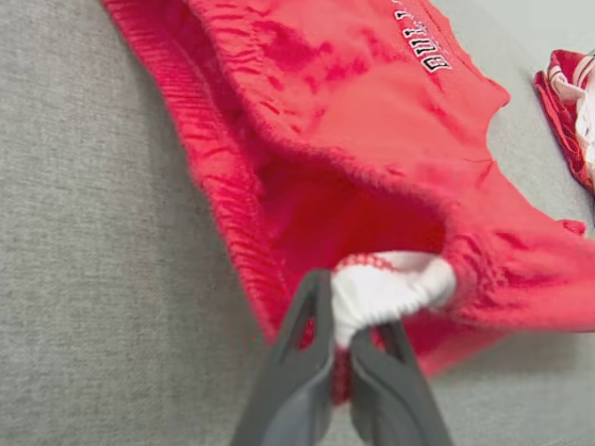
1. Does the gap between the lens and the garment at (325, 106) exceed 49 cm? True or false?
false
2. Pick the farther one: the spot at (394, 21) or the spot at (147, 252).
the spot at (394, 21)
3. How far is it from the garment at (325, 106) over to the spot at (12, 394)?
about 15.8 cm
4. Which one is deeper in the image, the spot at (139, 190) or the spot at (589, 17)?
the spot at (589, 17)
5. Is the spot at (319, 223) nearer to the camera than the spot at (334, 43), or the other way round?
the spot at (319, 223)
6. How far back from the lens is the spot at (12, 394)?
about 12.6 cm
